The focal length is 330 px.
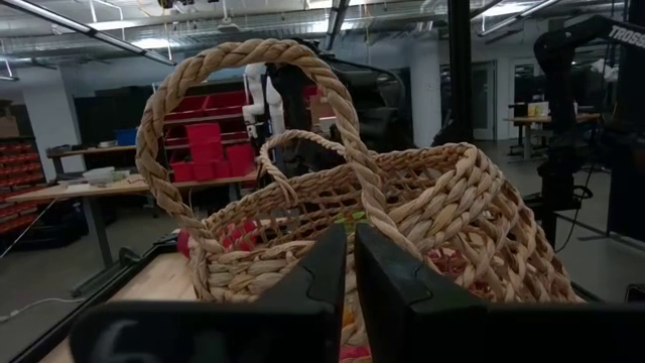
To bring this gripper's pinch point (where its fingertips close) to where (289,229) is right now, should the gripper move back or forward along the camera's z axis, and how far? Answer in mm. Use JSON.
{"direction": "forward", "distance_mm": 193}

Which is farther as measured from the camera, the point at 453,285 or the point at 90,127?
the point at 90,127

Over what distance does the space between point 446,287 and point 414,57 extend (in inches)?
210.54

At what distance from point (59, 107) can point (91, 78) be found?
60.4 centimetres

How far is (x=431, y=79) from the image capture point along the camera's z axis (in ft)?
15.958

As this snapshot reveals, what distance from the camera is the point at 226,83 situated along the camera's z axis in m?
4.074

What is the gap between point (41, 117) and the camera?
15.265ft

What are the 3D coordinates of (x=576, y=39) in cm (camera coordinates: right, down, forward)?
(53.2, -30.4, 68.3)

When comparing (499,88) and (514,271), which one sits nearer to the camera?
(514,271)

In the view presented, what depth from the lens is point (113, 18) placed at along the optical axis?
408.9 cm

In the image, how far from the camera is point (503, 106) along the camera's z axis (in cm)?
500.7

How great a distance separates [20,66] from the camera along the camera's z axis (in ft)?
15.052

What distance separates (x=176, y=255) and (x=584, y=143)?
3.020ft

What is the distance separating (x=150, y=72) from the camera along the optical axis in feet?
15.856

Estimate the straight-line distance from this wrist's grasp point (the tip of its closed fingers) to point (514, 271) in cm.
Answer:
9.4

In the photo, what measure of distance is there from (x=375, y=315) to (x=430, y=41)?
5419 mm

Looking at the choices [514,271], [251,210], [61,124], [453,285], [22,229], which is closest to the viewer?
[453,285]

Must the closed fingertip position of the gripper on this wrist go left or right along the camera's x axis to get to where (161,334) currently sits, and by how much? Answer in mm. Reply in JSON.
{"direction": "left", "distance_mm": 27}

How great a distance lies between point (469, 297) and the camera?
6.1 centimetres

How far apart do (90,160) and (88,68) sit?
5.736ft

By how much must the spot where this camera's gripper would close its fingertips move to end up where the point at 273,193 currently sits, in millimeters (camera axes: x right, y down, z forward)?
(-57, -11, 185)

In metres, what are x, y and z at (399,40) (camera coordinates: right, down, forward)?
(1.111, -2.136, 4.860)

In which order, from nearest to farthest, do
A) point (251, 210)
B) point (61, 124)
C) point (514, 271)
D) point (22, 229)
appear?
point (514, 271) < point (251, 210) < point (22, 229) < point (61, 124)

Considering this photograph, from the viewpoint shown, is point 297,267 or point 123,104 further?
point 123,104

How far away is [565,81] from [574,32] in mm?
99

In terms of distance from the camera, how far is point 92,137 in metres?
4.723

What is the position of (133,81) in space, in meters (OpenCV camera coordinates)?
(-2.860, -1.529, 4.825)
